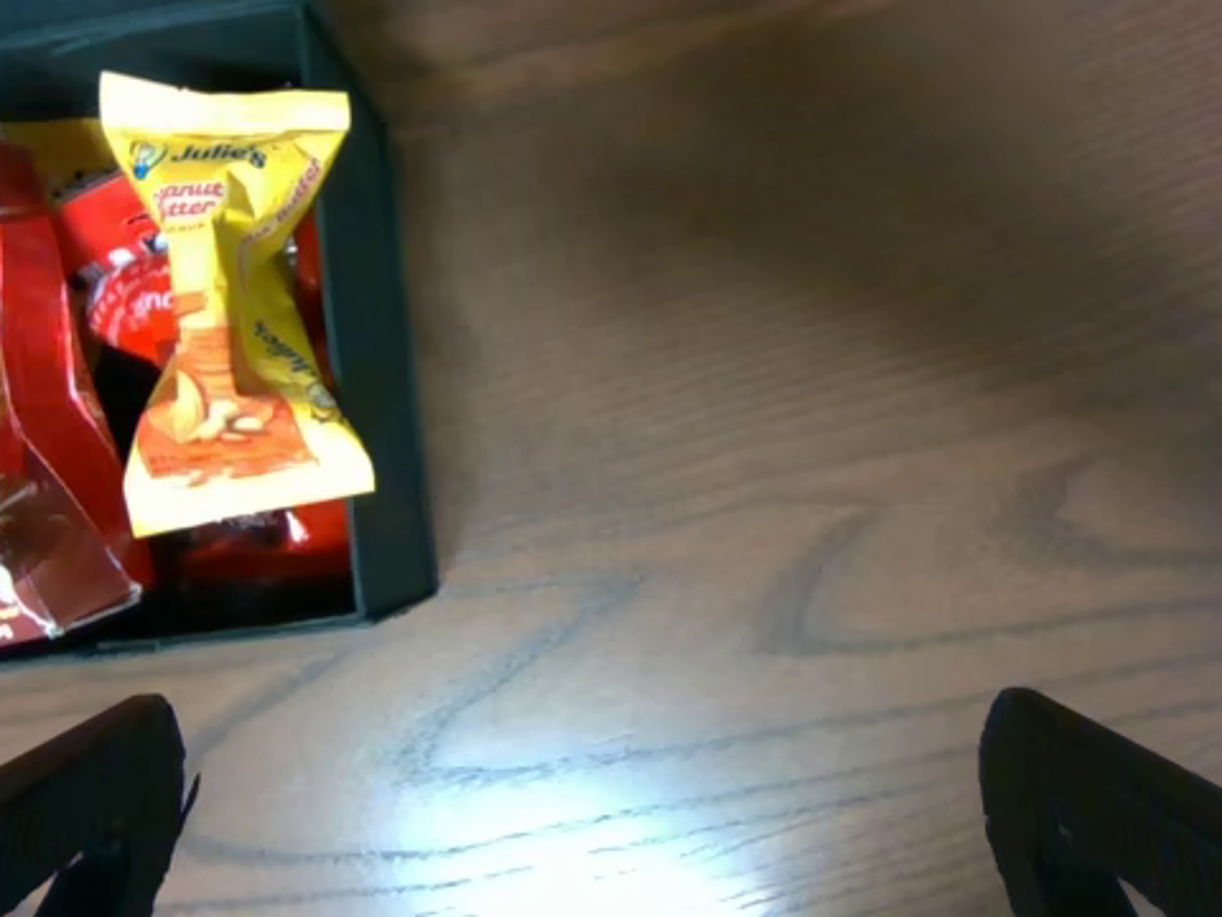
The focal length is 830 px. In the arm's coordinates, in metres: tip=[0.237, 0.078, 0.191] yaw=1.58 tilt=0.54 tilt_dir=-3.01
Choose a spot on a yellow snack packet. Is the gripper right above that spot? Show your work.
Yellow snack packet: pixel (248, 447)
Spot straight below the gripper: (614, 610)
Error right in the image ≈ -0.091 m
Error up in the image ≈ 0.048 m
Image right, in the arm's axes = (cos(yaw), sin(yaw)) = (cos(1.58), sin(1.58)) = (-0.009, 1.000)
Image up, in the arm's axes = (-sin(yaw), cos(yaw)) = (-1.000, -0.009)
Move = error right × image right + error up × image up = -0.091 × (-0.009, 1.000) + 0.048 × (-1.000, -0.009) = (-0.047, -0.091) m
Goal = tip + move = (0.237, 0.078) + (-0.047, -0.091) = (0.190, -0.013) m
Distance to move = √((-0.047)² + (-0.091)²) = 0.102 m
Lined up (within 0.02 m)? 0.102 ≥ 0.02, so no
